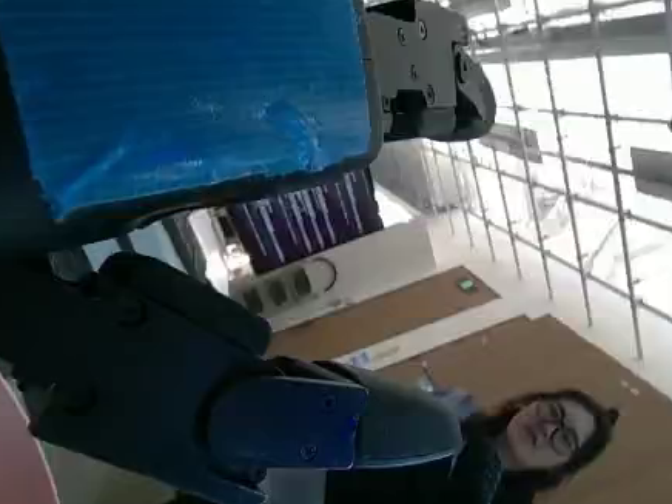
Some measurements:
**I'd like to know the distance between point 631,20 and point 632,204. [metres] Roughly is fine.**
1.08 metres

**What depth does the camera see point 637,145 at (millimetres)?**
3360 millimetres

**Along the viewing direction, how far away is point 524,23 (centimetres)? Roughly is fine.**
399 centimetres

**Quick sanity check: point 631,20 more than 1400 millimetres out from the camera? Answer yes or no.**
Yes

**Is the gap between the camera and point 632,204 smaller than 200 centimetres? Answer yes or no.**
No

